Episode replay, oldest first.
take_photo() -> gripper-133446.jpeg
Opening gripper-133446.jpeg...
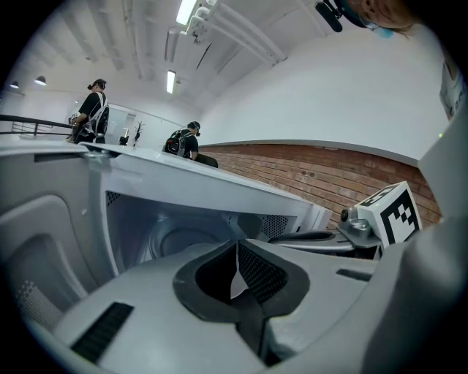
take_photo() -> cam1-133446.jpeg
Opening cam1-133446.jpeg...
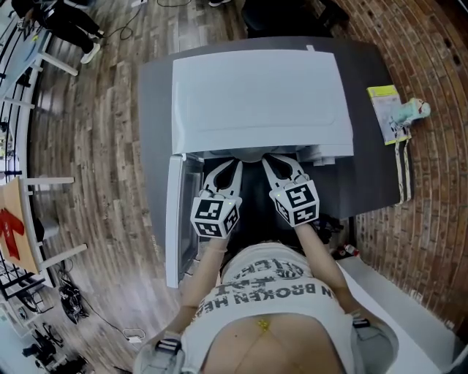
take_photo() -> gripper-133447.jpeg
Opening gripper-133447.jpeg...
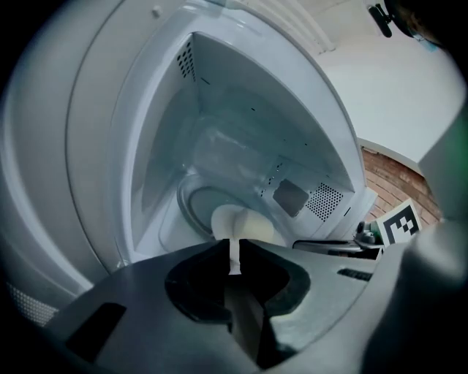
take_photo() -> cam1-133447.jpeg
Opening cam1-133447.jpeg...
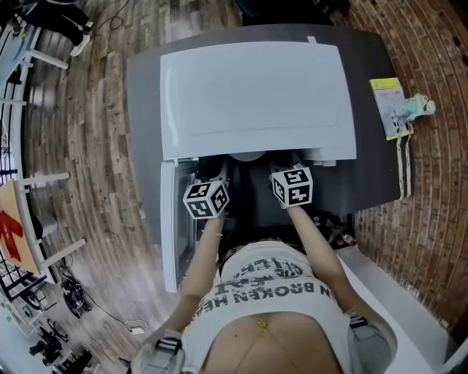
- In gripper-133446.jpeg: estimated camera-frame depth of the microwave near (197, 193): 9.6 centimetres.
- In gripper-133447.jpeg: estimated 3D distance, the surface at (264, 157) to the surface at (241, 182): 11.7 centimetres.
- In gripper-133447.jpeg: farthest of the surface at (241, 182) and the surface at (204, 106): The surface at (241, 182).
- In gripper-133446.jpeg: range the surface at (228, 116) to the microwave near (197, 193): 225.9 centimetres.
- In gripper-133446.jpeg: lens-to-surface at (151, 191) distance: 7.7 centimetres.
